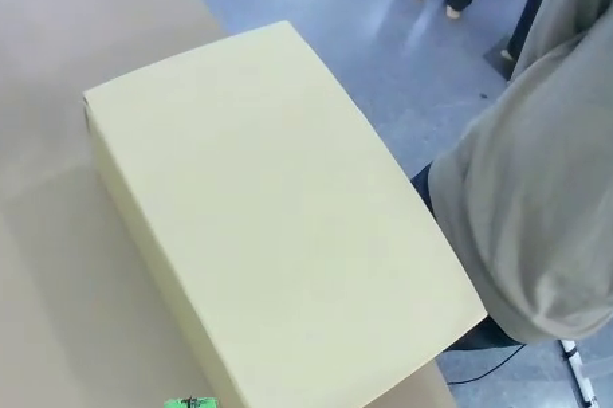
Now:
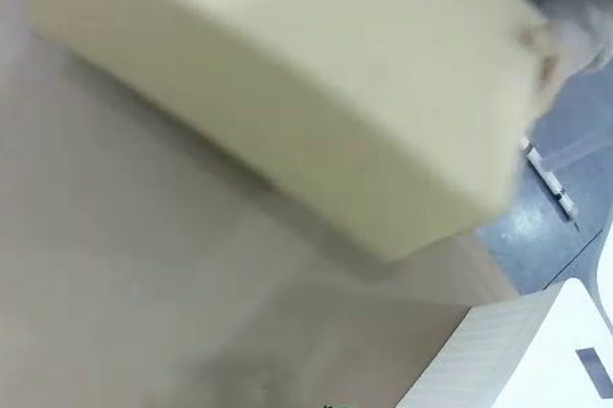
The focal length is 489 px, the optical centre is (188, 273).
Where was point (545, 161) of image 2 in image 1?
[584, 367]
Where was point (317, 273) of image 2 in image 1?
out of view
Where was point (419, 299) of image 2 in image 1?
out of view
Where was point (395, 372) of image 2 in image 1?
out of view
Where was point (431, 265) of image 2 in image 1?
out of view
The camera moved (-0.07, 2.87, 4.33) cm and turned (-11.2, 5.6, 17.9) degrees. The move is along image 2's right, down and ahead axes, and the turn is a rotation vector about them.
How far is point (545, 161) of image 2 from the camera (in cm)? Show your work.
In image 1: (584, 367)
Lens distortion: too large to triangulate
Estimated depth ~ 118.8 cm
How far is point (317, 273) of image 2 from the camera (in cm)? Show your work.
In image 1: out of view, so can't triangulate
Estimated depth ~ 39.0 cm
